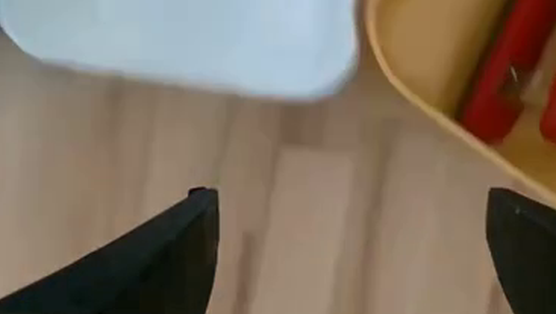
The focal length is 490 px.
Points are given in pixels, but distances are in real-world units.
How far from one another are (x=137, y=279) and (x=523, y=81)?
0.728 feet

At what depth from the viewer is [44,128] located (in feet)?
0.900

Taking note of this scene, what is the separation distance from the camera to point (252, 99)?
26.9 centimetres

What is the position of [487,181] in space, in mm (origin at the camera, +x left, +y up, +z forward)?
(-120, -14, 275)

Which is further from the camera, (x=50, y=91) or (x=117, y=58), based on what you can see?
(x=50, y=91)

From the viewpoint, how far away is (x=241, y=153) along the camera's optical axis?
10.79 inches

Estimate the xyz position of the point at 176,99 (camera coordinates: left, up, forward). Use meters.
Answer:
(0.055, 0.032, 0.270)

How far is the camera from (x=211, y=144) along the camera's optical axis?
27.4cm

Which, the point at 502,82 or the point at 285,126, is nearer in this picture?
the point at 502,82

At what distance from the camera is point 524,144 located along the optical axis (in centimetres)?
23.5

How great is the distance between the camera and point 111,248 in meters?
0.079

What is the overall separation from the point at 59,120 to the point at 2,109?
3.1 centimetres

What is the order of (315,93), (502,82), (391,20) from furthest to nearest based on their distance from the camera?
(391,20) → (502,82) → (315,93)

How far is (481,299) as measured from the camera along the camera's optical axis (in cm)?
28.6

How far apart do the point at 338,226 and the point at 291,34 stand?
0.111m

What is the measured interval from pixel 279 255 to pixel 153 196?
78 millimetres

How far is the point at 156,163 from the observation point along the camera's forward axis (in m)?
0.276

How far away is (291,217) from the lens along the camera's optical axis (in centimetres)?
27.9

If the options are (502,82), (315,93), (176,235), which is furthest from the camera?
(502,82)

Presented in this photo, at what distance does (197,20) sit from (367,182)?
12.9 centimetres

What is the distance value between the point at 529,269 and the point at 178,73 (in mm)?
152

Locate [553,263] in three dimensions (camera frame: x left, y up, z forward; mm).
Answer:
(-46, -18, 79)
